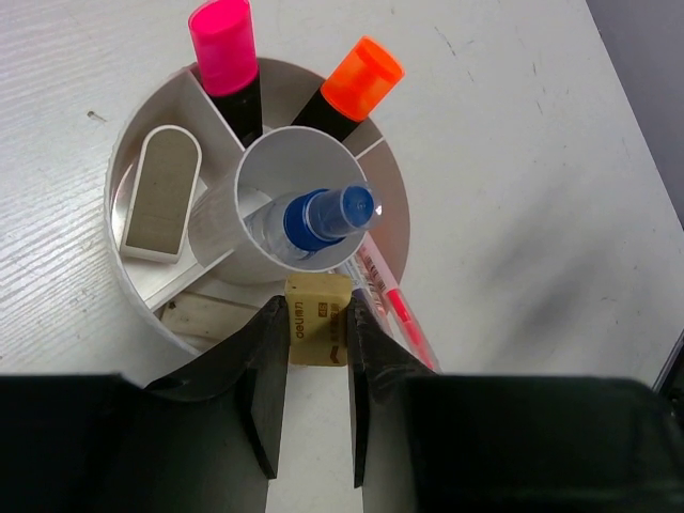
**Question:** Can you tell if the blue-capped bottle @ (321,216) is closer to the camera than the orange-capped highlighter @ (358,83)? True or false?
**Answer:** true

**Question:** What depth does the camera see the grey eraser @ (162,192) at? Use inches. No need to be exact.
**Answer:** ~8 in

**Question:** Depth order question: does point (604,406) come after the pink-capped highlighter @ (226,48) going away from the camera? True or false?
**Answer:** false

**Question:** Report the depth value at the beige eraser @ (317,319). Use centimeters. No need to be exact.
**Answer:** ~14 cm

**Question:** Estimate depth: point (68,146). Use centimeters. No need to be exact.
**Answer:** ~24 cm

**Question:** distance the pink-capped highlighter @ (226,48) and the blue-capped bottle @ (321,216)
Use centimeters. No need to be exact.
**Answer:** ~8 cm

